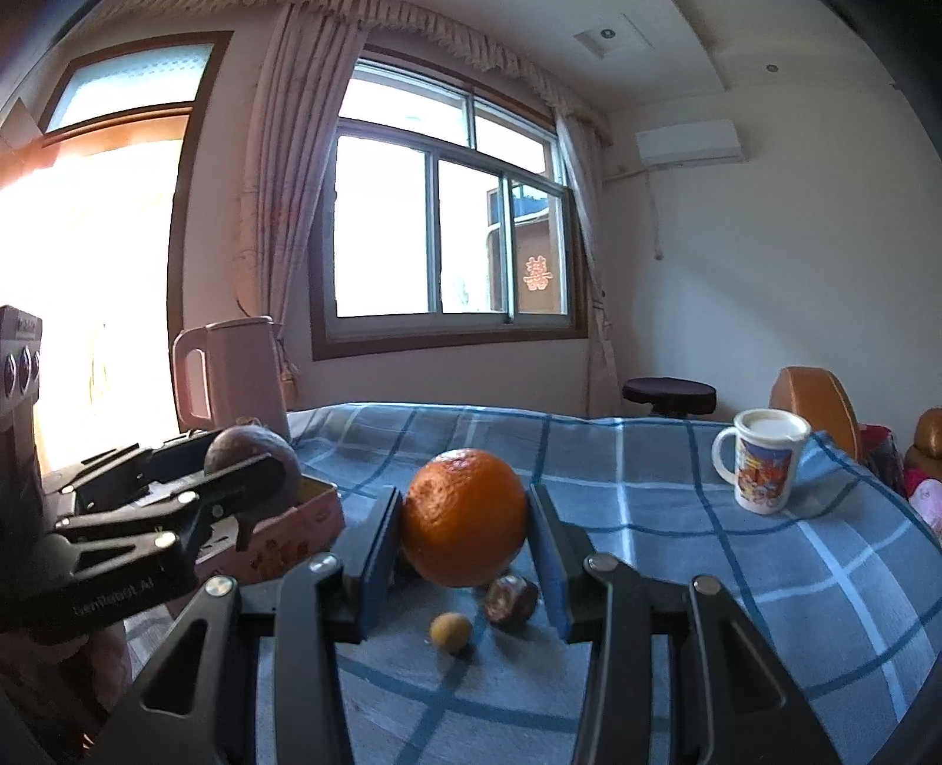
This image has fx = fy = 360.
Input: A vertical partition drawn in the image halfway between the orange at column 465, row 503 and the white mug splits the picture in two. Which part holds the white mug: right or left?
A) right
B) left
Output: A
Input: If the gripper always grabs whichever remaining object is closest to the camera, would it grab the orange at column 465, row 503 later than the white mug?
A) yes
B) no
Output: B
Input: Using a camera frame where z increases straight out from the lens, is the z value of the white mug larger than that of the orange at column 465, row 503?
A) yes
B) no
Output: A
Input: From the camera's viewpoint, on which side of the orange at column 465, row 503 is the white mug not located: right or left?
A) right
B) left
Output: B
Input: If the picture were flipped upside down, would the white mug be above the dark fruit at column 511, row 596?
A) yes
B) no
Output: B
